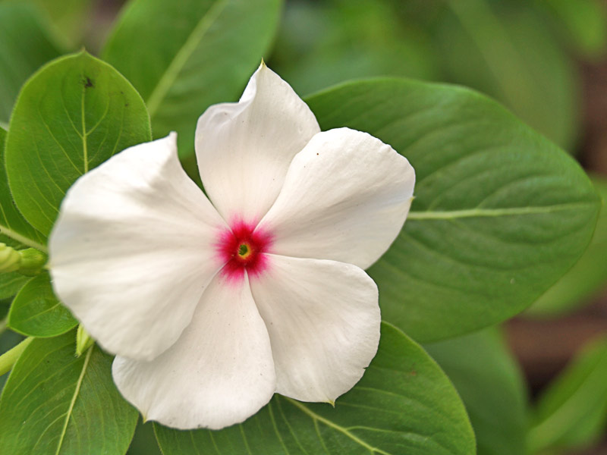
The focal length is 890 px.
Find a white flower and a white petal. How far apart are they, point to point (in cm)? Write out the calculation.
White flower: pixel (234, 261), depth ≈ 10.5 cm
White petal: pixel (135, 250), depth ≈ 9.4 cm
Difference in the image plane ≈ 1.0 cm
Depth difference = 10.5 - 9.4 = 1.1 cm
Distance = √(difference in the image plane² + depth difference²) = √(1.0² + 1.1²) = 1.5 cm
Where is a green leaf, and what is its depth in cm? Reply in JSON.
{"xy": [467, 205], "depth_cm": 13.5}
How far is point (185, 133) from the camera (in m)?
0.151
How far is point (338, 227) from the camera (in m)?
0.105
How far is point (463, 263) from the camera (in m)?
0.134
